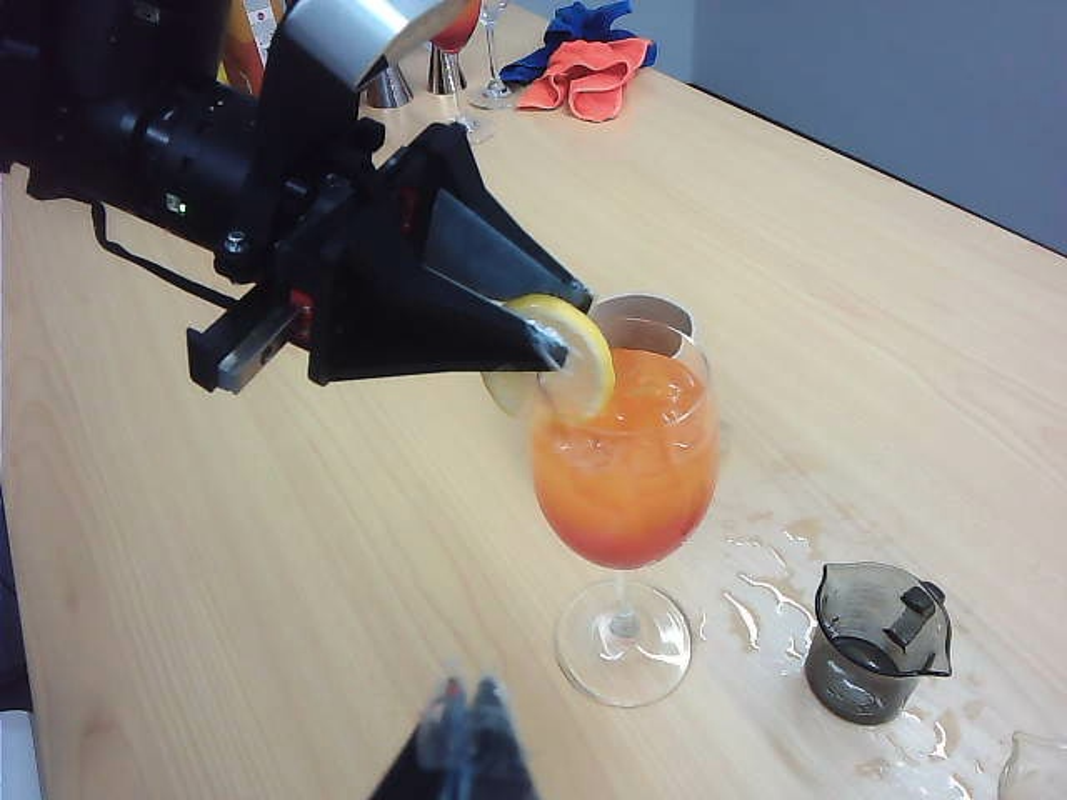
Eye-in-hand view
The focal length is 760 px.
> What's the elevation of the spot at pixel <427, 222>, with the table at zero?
24.6 cm
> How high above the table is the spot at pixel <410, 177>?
26.4 cm
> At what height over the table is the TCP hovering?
29.7 cm
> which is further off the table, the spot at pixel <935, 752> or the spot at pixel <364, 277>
the spot at pixel <364, 277>
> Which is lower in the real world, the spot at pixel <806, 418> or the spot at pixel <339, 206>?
the spot at pixel <806, 418>
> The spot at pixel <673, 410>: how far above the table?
19.0 cm
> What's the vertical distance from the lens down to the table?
38.9 cm
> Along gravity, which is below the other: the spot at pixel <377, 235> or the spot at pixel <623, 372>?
the spot at pixel <623, 372>
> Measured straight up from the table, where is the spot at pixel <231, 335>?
25.7 cm
